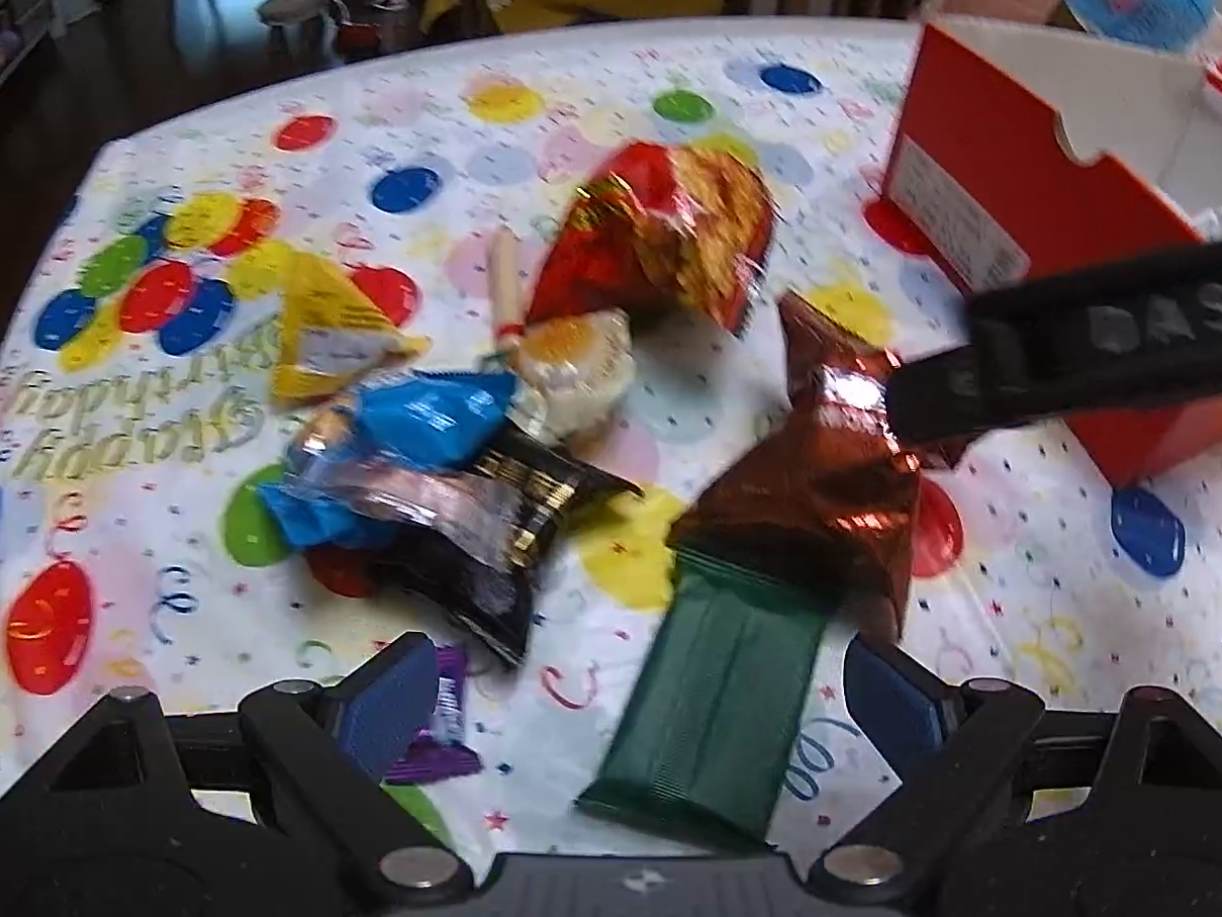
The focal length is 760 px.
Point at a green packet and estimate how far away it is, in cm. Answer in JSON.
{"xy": [697, 758], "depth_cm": 19.1}
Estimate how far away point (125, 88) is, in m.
2.082
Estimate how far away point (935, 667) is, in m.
0.220
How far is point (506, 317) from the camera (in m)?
0.295
